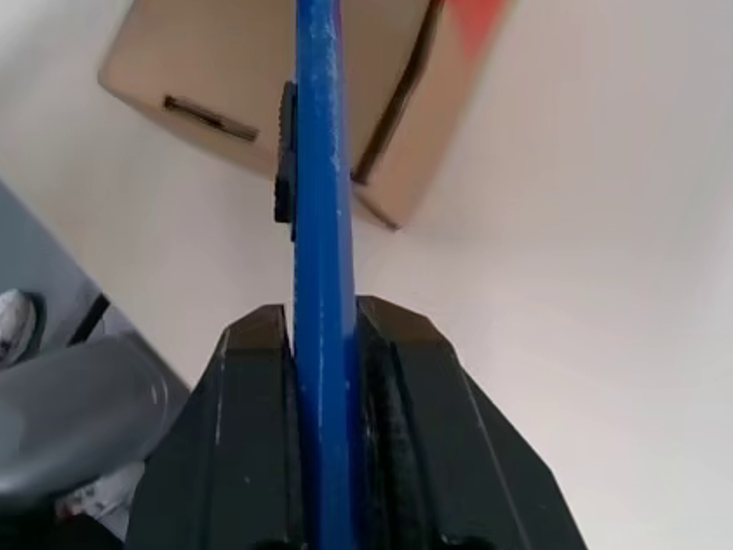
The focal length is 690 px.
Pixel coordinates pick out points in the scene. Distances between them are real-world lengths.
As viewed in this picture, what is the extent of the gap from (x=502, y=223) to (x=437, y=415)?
15.8 cm

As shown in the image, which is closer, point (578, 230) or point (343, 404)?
point (343, 404)

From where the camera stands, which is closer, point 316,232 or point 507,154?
point 316,232

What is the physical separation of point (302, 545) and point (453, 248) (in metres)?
0.17

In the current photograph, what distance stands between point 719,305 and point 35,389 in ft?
1.23

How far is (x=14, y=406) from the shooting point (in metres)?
0.39

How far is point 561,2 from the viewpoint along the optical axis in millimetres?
225

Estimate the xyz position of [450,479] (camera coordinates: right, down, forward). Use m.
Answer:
(0.007, 0.018, 0.062)

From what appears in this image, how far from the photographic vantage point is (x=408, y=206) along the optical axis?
0.698ft

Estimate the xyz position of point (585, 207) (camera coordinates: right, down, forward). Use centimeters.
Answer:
(6.4, -2.0, 21.3)

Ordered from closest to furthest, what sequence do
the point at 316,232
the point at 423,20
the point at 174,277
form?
the point at 316,232 → the point at 423,20 → the point at 174,277

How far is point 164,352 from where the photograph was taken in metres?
0.24

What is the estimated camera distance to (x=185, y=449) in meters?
0.06

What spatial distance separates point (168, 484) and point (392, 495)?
21 mm

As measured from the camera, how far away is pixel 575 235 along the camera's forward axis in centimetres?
21.3

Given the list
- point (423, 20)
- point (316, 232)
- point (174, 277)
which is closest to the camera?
point (316, 232)

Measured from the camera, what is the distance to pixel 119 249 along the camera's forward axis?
0.837 ft

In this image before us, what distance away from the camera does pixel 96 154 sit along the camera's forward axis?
0.868ft

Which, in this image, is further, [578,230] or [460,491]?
[578,230]

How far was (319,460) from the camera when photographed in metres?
0.07

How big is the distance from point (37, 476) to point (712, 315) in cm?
34.7

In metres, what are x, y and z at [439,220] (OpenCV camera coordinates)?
(0.022, -0.018, 0.224)

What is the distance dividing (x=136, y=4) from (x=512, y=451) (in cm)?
17.9
